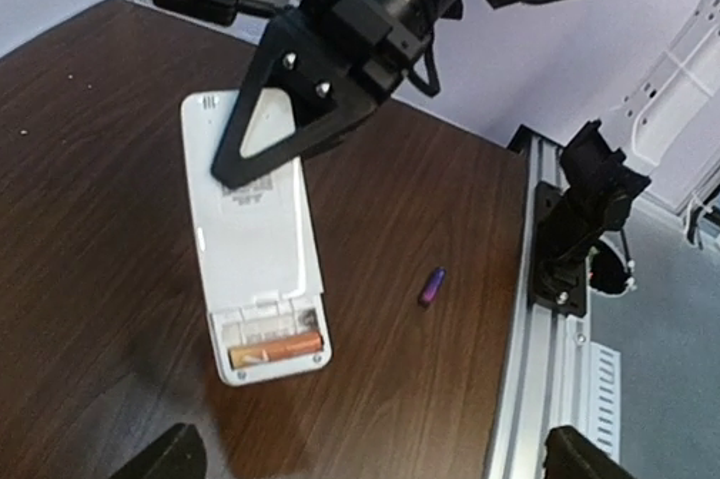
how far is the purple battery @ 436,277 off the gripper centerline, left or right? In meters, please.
0.059 meters right.

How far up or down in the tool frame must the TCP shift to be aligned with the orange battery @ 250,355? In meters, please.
0.057 meters down.

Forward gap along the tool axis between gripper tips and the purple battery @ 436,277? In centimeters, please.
31.1 centimeters.

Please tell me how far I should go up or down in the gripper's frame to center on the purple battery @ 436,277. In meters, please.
0.153 meters down.

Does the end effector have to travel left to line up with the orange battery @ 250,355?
Yes.

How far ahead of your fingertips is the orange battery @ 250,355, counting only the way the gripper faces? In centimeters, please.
9.4 centimeters.

